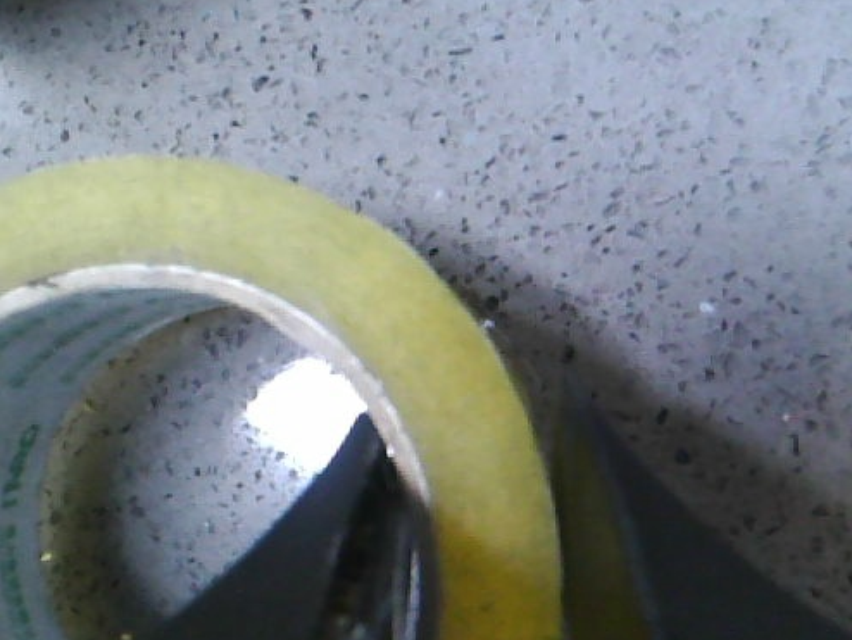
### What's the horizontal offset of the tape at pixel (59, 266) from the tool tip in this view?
Left: 49 mm

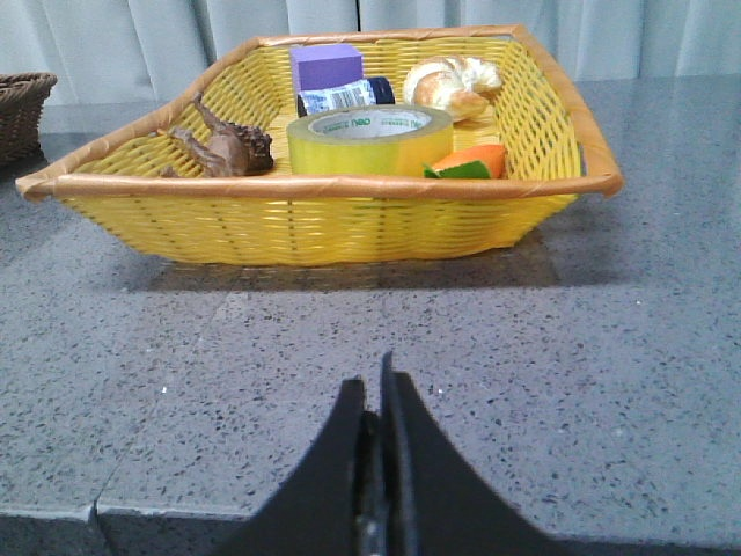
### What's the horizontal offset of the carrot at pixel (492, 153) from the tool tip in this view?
Right: 82 mm

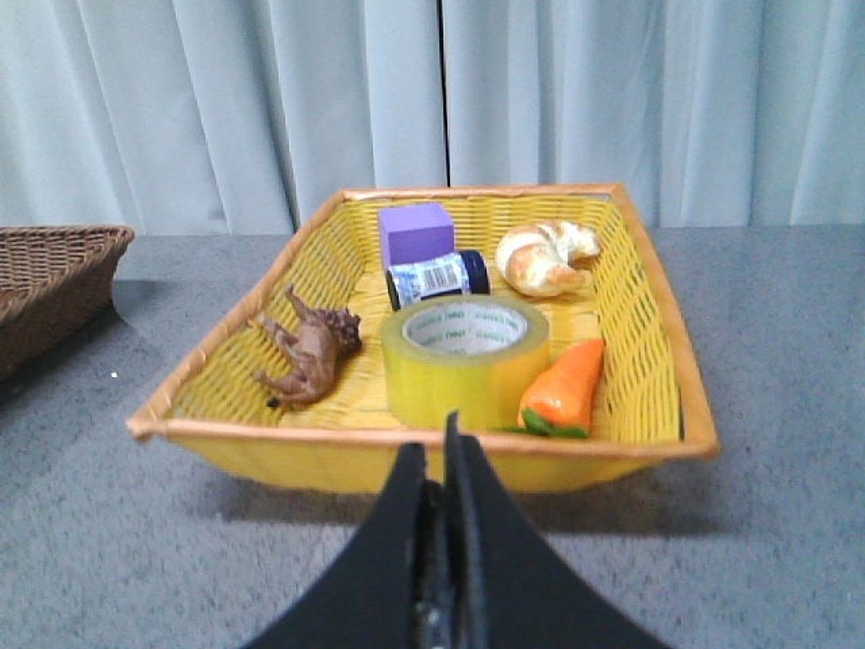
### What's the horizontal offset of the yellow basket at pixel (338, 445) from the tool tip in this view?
Left: 49 mm

